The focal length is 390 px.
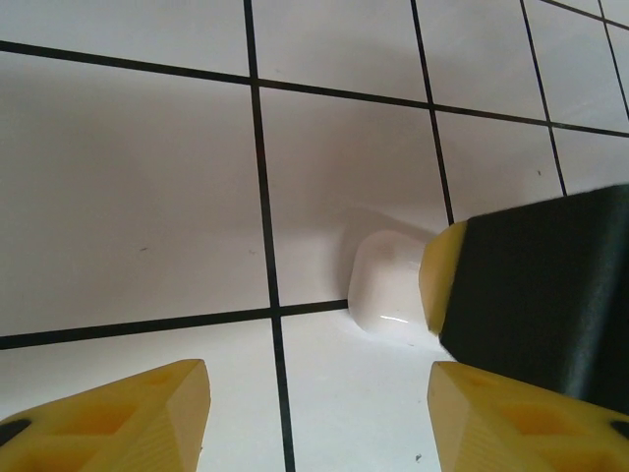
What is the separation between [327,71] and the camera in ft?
0.618

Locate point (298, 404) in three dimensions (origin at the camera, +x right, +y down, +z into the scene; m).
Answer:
(-0.006, 0.065, 0.151)

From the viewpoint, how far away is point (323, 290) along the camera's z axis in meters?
0.165

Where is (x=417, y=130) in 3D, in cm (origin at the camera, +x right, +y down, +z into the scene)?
(5.5, -5.7, 20.4)

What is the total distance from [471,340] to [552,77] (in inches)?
9.77

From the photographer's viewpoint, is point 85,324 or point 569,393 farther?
point 85,324

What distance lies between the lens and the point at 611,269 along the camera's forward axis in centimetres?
7.9

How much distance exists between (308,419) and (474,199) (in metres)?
0.143

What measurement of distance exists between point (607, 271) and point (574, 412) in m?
0.032

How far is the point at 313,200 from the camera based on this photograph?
171mm

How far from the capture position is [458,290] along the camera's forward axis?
10.6 centimetres

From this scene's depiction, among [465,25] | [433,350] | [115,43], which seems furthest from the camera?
[465,25]

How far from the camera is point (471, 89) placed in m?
0.229

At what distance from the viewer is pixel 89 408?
0.069 m

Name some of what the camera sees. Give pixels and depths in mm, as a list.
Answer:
- white case (383,285): 158 mm

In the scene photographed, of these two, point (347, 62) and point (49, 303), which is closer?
point (49, 303)

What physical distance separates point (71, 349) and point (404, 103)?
0.185m

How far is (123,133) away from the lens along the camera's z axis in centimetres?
14.4
